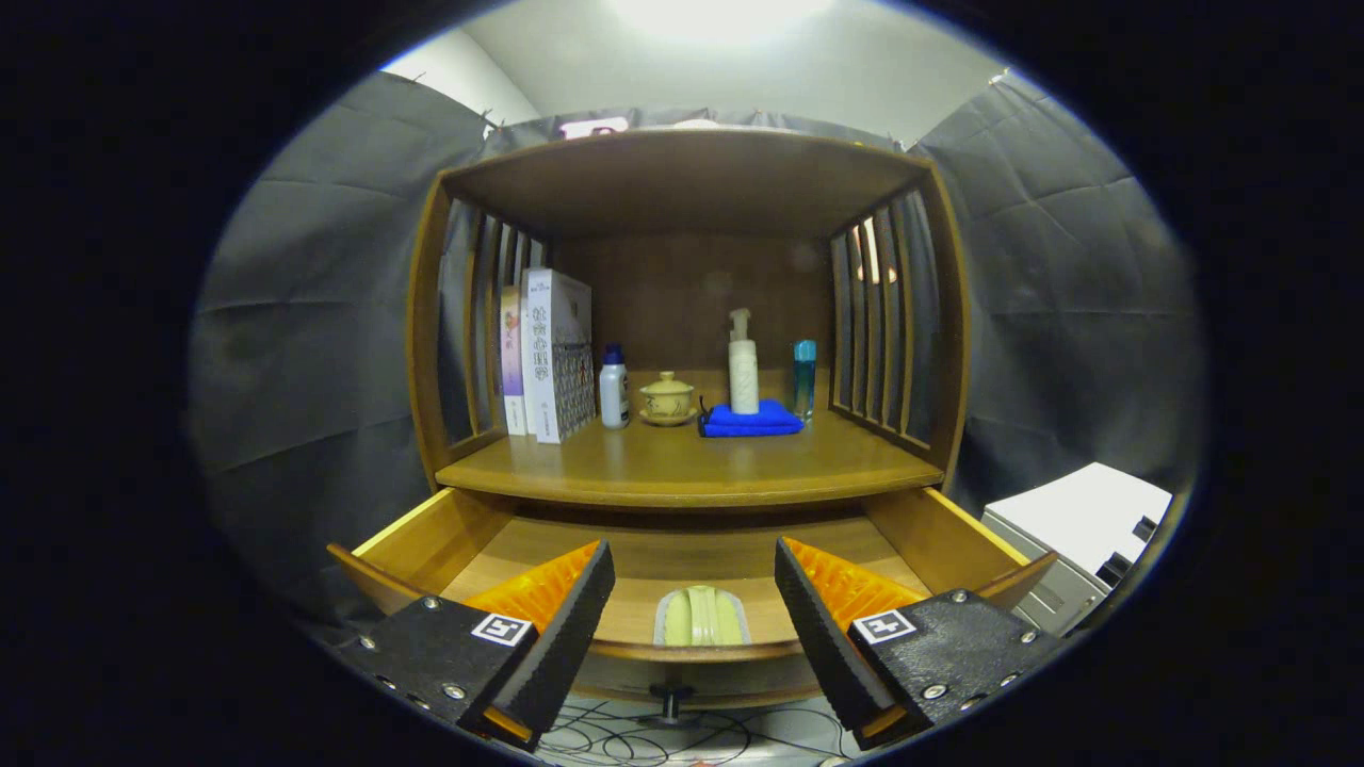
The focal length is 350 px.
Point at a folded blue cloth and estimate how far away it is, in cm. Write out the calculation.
Pixel: (752, 421)
Opposite edges: (699, 422), (793, 415)
Apparent size = sqrt((793 - 699)^2 + (422 - 415)^2) = 94 px
Actual size: about 13.1 cm
Distance = focal length * actual size / apparent size = 350 * 13.1 / 94 = 48.8 cm
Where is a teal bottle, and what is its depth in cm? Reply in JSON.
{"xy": [805, 378], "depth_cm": 51.3}
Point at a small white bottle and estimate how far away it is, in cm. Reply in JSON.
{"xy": [613, 388], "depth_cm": 47.8}
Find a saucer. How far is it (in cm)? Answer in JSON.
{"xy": [668, 421], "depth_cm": 49.5}
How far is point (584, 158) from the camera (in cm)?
27.2
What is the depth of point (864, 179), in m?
0.297
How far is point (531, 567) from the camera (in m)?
0.301
